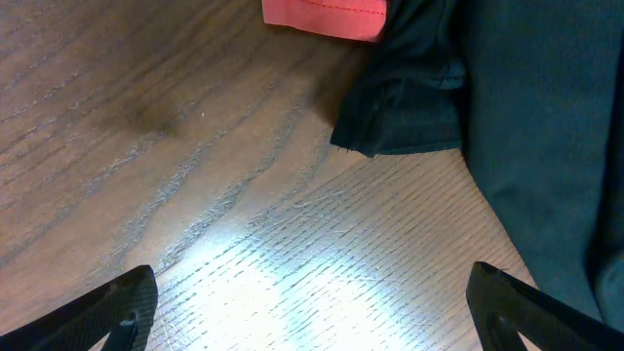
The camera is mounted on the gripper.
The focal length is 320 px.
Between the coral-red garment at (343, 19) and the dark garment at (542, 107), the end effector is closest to the coral-red garment.
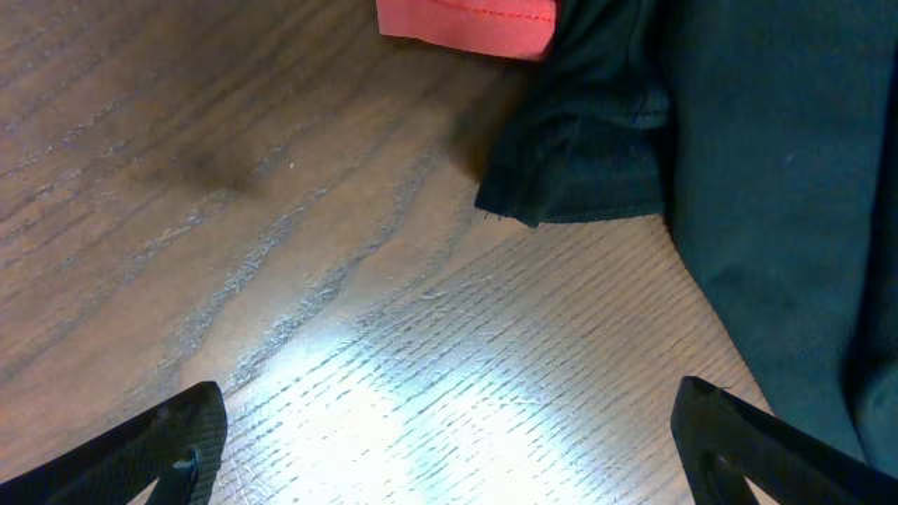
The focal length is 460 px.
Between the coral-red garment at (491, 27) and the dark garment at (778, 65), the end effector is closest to the coral-red garment.
